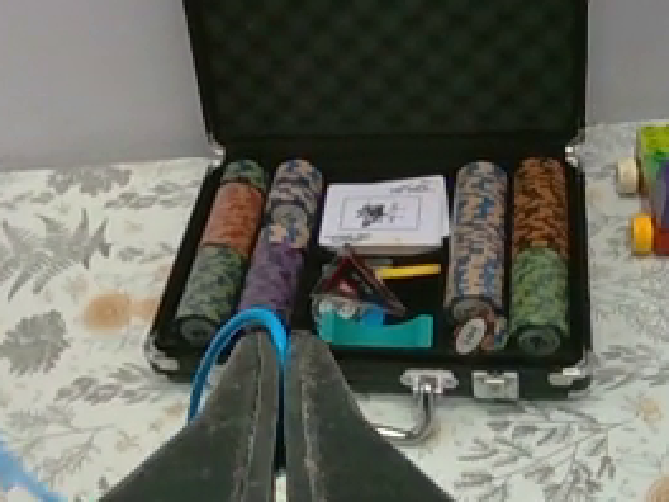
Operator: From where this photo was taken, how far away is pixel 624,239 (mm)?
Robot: Roughly 746 millimetres.
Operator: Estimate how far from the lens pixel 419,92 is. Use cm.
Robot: Roughly 77.6 centimetres.
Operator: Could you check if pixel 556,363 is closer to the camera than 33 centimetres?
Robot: No.
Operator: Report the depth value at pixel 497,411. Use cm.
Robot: Roughly 65.4 centimetres.
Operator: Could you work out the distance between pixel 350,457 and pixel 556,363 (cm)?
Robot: Roughly 55.6 centimetres.
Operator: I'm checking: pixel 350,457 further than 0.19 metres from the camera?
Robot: No.
